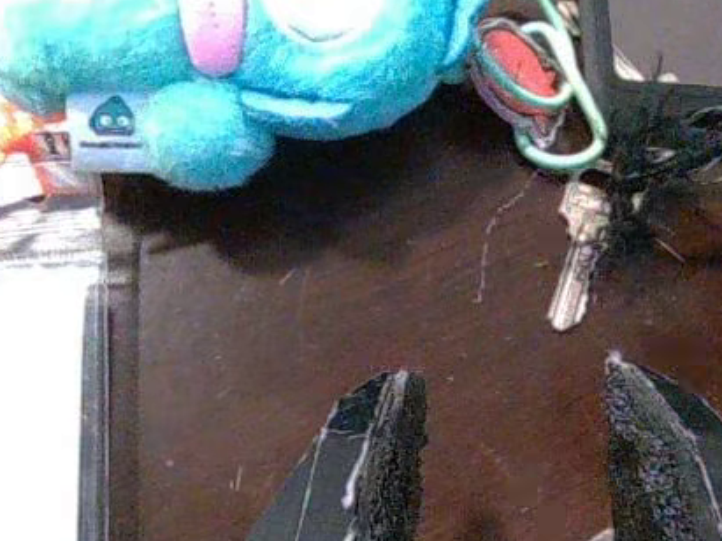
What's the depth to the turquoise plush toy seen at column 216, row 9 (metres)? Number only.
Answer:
0.136
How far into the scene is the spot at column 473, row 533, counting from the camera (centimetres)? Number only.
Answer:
15.0
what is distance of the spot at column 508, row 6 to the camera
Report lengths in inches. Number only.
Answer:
7.4
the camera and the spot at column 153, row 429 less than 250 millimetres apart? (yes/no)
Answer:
Yes.
